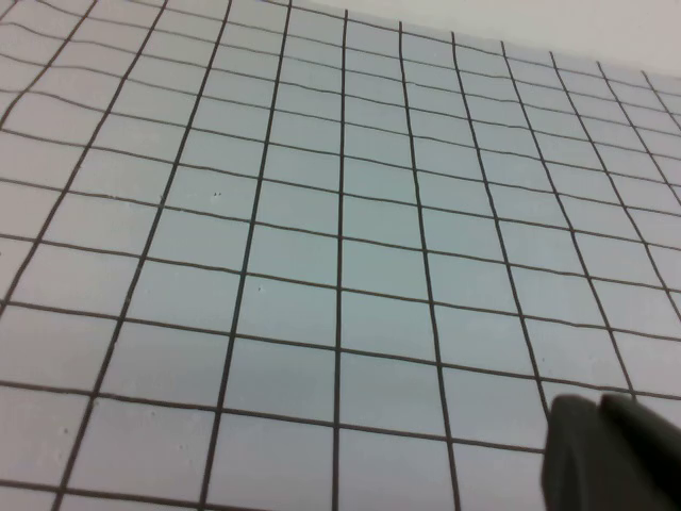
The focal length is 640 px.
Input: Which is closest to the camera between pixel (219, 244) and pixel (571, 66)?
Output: Pixel (219, 244)
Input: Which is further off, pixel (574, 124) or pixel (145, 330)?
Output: Pixel (574, 124)
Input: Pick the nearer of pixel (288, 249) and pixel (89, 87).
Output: Pixel (288, 249)
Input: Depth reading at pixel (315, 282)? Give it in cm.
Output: 34.4 cm
